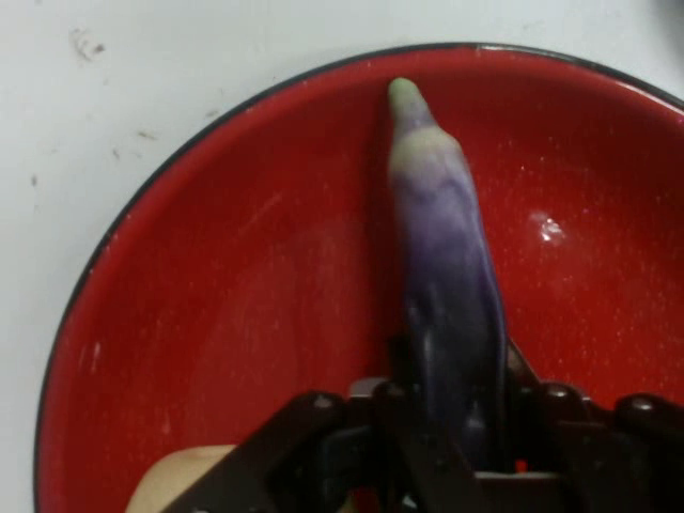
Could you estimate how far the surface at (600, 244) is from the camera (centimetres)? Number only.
21.1
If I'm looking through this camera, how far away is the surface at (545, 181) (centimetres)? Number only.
21.3
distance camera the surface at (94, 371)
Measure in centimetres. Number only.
20.3
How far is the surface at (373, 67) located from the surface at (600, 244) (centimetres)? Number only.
9.3
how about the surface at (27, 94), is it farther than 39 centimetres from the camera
No
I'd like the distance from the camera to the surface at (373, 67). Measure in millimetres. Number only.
203
